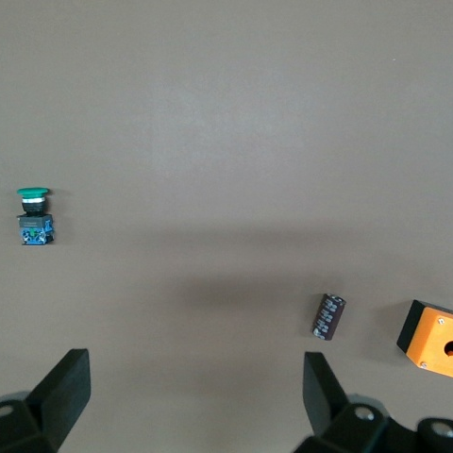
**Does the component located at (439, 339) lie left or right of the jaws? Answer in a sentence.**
The lateral correction needed for the component located at (439, 339) is to the right.

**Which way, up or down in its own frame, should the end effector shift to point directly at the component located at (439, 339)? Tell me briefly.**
The gripper should go down.

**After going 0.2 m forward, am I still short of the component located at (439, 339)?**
Yes

